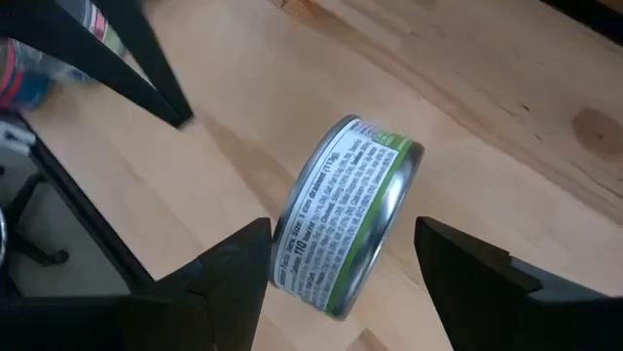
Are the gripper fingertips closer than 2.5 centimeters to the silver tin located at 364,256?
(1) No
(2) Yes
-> 2
